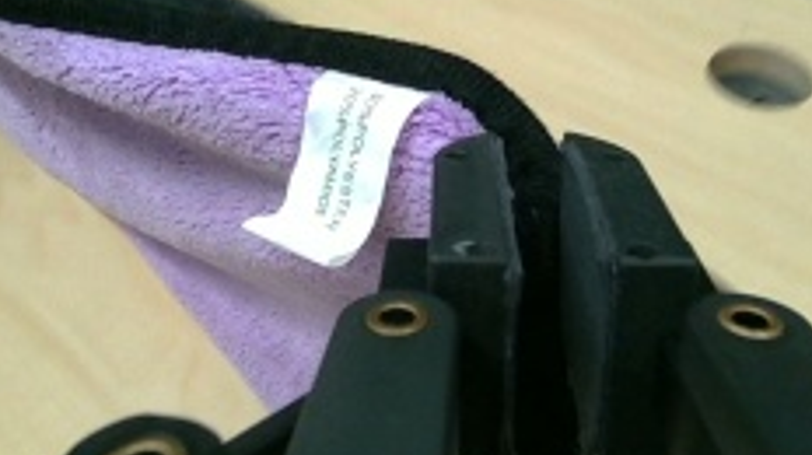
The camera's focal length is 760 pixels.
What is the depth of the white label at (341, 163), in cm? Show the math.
True size ≈ 1.4 cm
Opposite edges: (302, 144), (384, 184)
Apparent size = √((384 − 302)² + (184 − 144)²) = 91 px
Depth = focal length × true size ÷ apparent size = 760 × 1.4 ÷ 91 = 11.7 cm
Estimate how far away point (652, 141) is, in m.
0.331
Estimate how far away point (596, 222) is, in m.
0.077
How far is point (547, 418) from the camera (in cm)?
9.0
